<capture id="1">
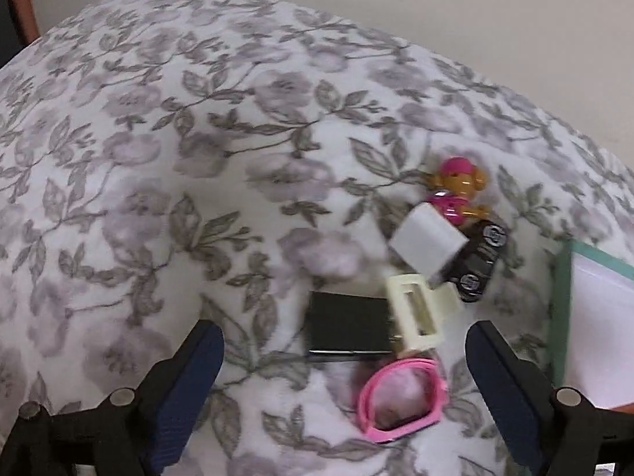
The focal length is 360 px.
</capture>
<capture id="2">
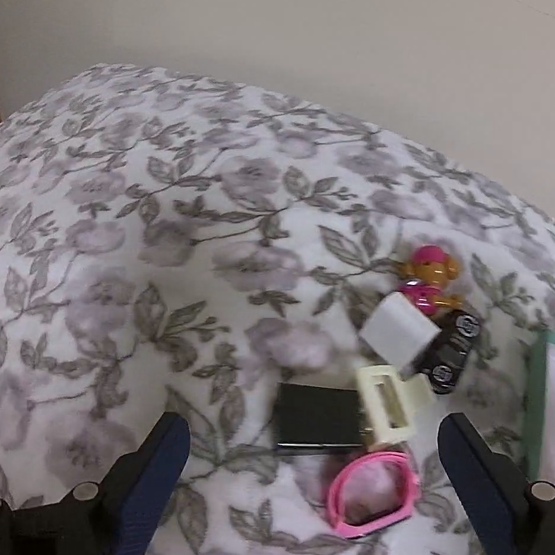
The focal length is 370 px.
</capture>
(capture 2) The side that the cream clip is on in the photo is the right.
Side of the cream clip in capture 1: right.
